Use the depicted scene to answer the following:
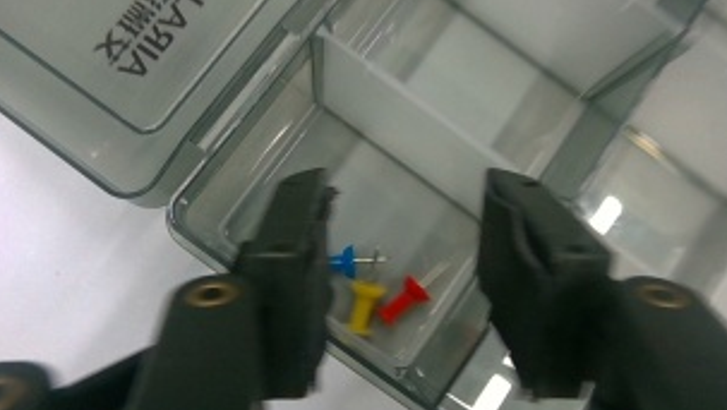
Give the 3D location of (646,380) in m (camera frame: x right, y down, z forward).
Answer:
(0.034, 0.021, 0.060)

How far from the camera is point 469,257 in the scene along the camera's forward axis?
0.143m

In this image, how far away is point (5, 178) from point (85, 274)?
0.033 metres

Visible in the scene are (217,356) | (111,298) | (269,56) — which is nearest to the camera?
(217,356)

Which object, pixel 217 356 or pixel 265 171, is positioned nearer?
pixel 217 356

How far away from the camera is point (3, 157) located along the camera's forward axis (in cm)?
13.8

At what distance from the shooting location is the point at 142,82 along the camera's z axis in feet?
0.410

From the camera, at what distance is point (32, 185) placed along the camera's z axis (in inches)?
5.43

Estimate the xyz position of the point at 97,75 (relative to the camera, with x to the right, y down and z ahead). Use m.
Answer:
(-0.064, -0.031, 0.126)

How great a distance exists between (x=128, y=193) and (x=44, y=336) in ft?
0.181

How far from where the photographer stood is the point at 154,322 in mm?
135

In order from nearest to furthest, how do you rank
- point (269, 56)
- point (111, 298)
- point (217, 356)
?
point (217, 356)
point (269, 56)
point (111, 298)

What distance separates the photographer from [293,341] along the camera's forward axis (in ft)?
0.236

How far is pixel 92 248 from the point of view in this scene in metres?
0.137

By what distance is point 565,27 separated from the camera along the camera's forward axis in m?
0.133

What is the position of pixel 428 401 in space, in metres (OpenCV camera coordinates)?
(0.013, 0.038, 0.099)

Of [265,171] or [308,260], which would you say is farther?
[265,171]

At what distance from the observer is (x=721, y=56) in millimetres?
111

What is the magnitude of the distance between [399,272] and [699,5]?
0.305 feet

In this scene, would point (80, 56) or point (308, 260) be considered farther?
point (80, 56)

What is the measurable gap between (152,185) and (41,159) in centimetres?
5.4

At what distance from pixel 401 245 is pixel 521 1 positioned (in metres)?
0.071
